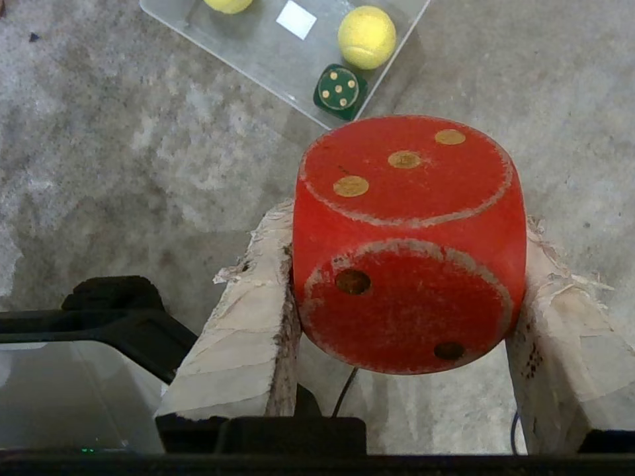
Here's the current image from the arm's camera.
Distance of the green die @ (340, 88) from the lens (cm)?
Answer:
48.5cm
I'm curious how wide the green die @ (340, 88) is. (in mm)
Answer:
56mm
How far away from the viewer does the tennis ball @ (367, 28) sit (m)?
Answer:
0.469m
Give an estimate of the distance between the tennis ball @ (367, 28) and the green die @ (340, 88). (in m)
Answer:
0.070m
